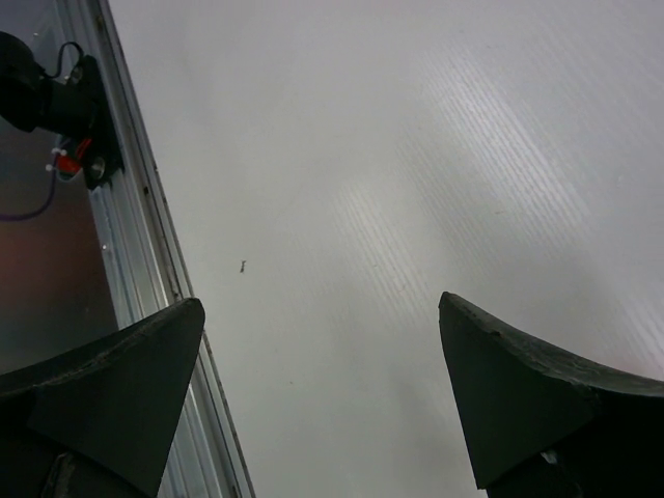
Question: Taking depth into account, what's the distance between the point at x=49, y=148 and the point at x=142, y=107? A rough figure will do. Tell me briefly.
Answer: approx 23 centimeters

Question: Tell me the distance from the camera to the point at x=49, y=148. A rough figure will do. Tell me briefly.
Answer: About 62 centimeters.

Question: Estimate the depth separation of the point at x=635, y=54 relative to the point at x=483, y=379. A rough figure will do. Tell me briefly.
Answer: Approximately 13 centimeters.

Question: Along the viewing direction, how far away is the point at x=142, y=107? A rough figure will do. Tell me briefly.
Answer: Somewhere near 50 centimeters.

